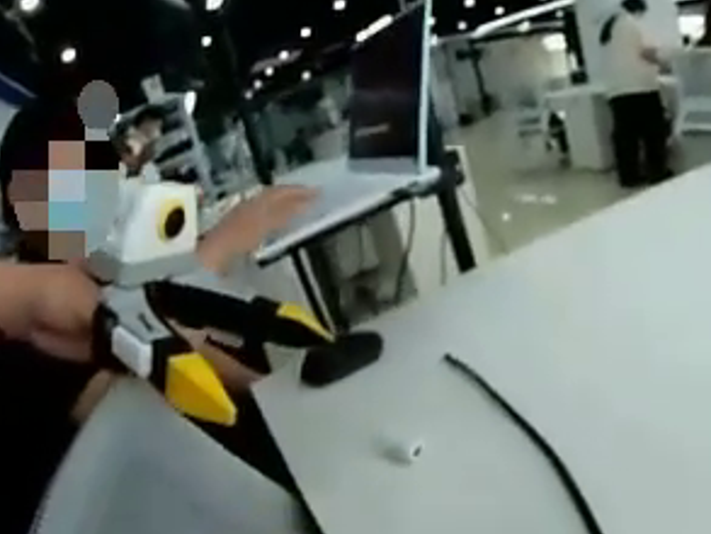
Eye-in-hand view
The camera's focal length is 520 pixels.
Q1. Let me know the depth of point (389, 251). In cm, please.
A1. Approximately 230.4 cm

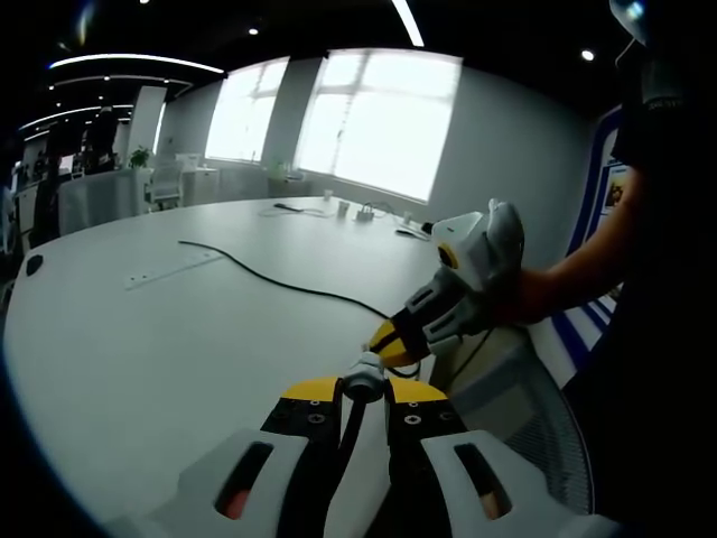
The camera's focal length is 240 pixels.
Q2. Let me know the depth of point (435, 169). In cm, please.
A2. Approximately 228.7 cm

